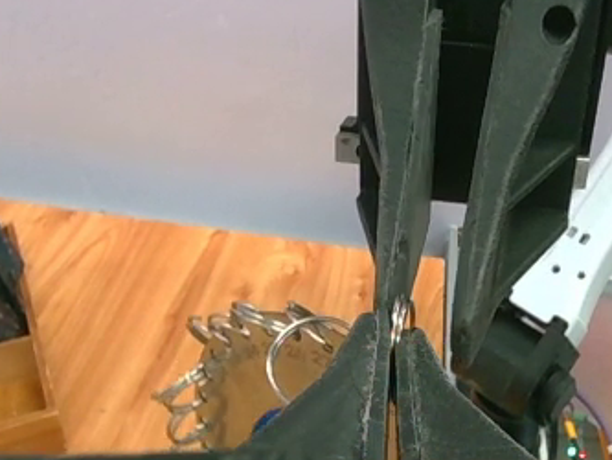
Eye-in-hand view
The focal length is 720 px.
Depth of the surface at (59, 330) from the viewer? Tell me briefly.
The surface at (59, 330) sits about 686 mm away.
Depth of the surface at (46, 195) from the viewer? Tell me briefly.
The surface at (46, 195) sits about 916 mm away.
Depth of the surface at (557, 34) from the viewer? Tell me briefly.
The surface at (557, 34) sits about 165 mm away.
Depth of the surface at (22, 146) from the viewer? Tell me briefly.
The surface at (22, 146) sits about 880 mm away.
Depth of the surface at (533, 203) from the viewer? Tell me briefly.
The surface at (533, 203) sits about 200 mm away.
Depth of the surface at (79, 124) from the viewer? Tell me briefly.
The surface at (79, 124) sits about 849 mm away.
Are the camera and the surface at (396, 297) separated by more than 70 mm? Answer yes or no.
Yes.
